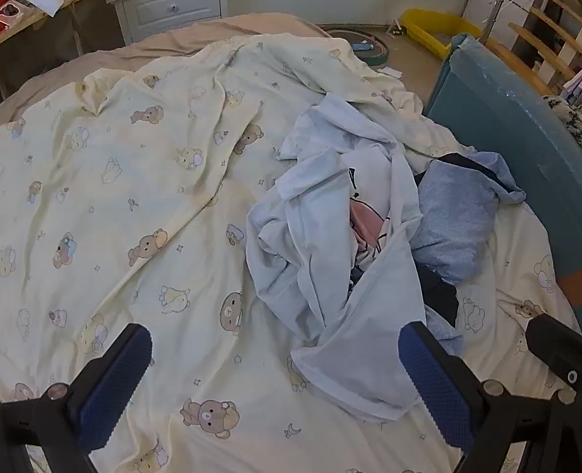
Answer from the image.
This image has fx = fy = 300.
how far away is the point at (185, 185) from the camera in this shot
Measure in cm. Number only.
45
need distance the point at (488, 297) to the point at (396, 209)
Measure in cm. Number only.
22
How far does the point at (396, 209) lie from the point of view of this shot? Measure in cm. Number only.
38
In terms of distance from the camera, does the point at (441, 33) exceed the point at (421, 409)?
yes
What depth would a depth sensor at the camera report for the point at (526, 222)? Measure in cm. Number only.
41
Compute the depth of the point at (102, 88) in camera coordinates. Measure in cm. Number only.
51
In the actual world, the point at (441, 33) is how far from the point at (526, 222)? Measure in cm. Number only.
241
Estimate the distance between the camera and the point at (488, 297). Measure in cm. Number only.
40
